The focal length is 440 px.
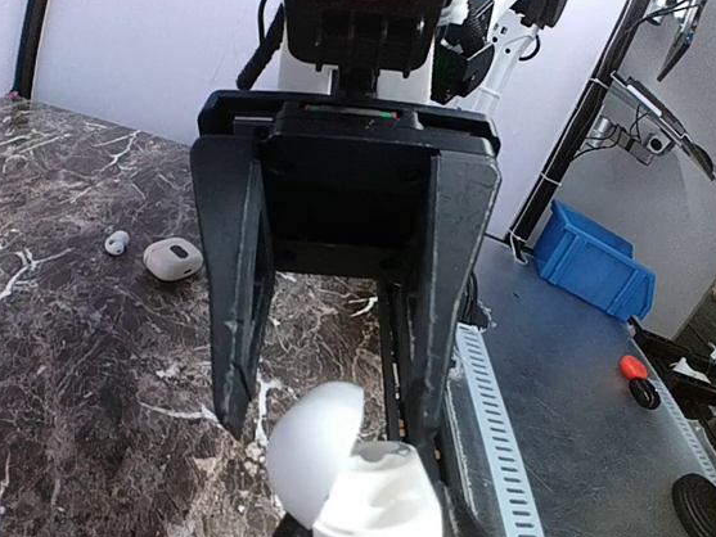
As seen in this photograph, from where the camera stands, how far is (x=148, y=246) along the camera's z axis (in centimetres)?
40.5

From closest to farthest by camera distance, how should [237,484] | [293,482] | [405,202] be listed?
[293,482] → [405,202] → [237,484]

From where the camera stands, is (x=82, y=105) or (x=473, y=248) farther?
(x=82, y=105)

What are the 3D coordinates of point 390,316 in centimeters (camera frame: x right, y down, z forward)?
(3.4, 5.1, 46.6)

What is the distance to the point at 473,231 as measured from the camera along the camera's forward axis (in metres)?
0.117

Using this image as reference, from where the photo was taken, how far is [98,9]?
603mm

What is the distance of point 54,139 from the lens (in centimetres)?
51.2

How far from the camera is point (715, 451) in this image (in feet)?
1.504

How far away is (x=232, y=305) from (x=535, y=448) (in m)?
0.352

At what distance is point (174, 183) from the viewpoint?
1.753 feet

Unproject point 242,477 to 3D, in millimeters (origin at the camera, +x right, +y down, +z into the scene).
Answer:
(-72, 129, 247)

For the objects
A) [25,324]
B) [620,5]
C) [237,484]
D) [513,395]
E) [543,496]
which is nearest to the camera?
[237,484]

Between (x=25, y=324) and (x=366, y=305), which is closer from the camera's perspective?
(x=25, y=324)

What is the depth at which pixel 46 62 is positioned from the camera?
0.642 m

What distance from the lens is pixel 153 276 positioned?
0.372 m

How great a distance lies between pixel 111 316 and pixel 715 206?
140.3cm

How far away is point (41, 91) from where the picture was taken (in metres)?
0.671

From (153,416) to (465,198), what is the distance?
24.3 centimetres

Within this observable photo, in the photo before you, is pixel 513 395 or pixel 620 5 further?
pixel 620 5

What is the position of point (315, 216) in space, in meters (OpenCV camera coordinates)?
(-0.015, -0.018, 0.154)

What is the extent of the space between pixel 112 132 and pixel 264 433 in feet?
1.825

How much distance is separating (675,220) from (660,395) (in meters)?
0.703

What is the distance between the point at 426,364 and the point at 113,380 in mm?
250
